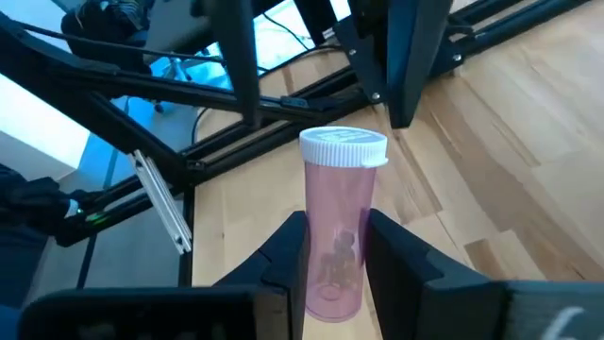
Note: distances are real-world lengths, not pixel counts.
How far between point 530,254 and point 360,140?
10.06 inches

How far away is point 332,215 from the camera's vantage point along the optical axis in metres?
0.095

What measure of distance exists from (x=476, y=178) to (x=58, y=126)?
9.881 feet

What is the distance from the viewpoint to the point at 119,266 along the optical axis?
1.626m

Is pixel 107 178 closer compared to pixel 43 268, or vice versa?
pixel 43 268

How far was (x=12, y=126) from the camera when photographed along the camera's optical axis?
2095 millimetres

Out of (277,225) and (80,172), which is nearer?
(277,225)

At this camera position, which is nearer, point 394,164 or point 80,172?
point 394,164

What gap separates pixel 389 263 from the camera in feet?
0.247

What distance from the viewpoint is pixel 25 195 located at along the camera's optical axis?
44.9cm

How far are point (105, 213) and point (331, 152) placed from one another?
56.1 centimetres

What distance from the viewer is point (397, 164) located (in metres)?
0.355

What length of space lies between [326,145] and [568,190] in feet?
0.968

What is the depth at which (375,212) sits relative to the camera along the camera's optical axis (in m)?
0.101

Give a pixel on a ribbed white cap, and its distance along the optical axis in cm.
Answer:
(343, 149), 8.6 cm

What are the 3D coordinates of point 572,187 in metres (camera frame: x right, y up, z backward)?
(0.237, -0.016, -0.271)

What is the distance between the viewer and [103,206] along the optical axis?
53.0 cm

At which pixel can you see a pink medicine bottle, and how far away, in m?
(337, 227), 0.097 m

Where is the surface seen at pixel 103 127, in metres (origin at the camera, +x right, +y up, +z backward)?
(-0.246, 0.051, -0.364)
